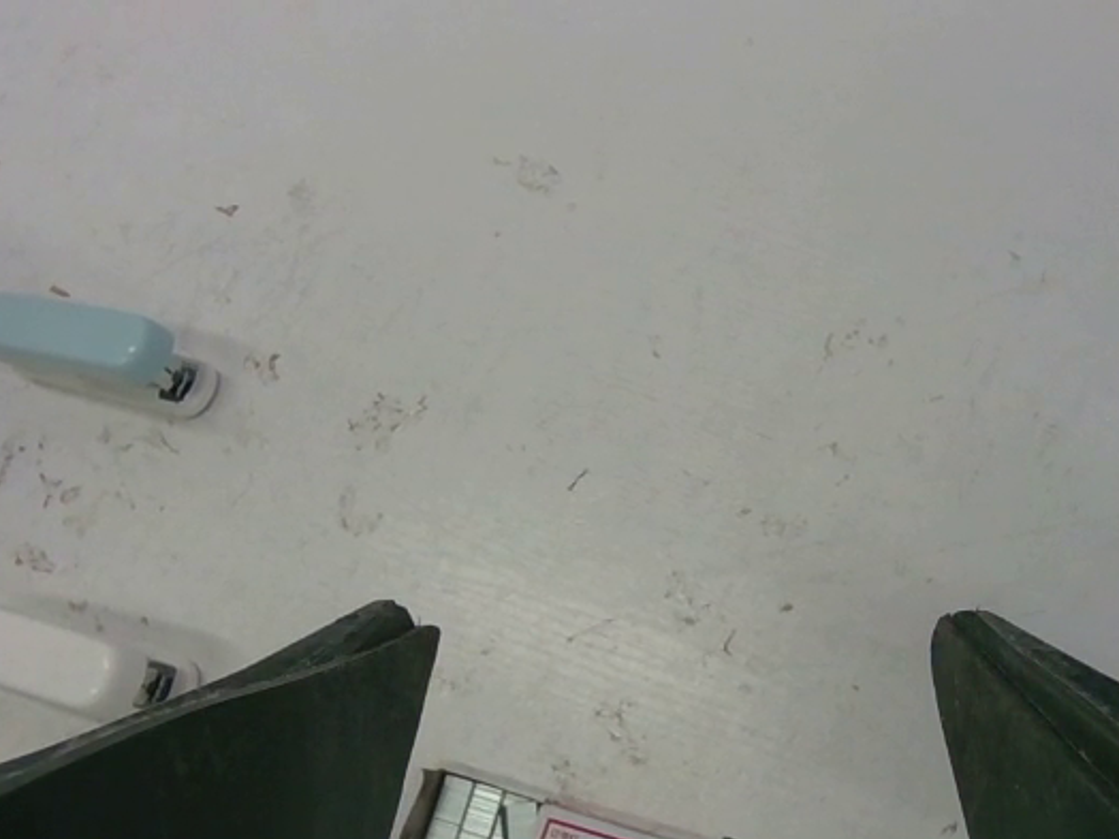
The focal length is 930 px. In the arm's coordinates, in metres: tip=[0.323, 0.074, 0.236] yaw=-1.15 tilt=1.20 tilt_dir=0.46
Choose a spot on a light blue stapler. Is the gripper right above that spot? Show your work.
Light blue stapler: pixel (88, 351)
Spot straight below the gripper: (734, 744)
Offset right in the image: about -0.274 m
Offset up in the image: about 0.161 m
Image right, in the arm's axes = (cos(yaw), sin(yaw)) = (cos(-1.15), sin(-1.15)) = (0.408, -0.913)
Image up, in the arm's axes = (-sin(yaw), cos(yaw)) = (0.913, 0.408)
Move = offset right * image right + offset up * image up = -0.274 * (0.408, -0.913) + 0.161 * (0.913, 0.408) = (0.035, 0.316) m
Target = tip + move = (0.323, 0.074) + (0.035, 0.316) = (0.358, 0.390) m
Length of the move = sqrt(0.035^2 + 0.316^2) = 0.318 m
Lined up (within 0.02 m)? 0.318 >= 0.02, so no
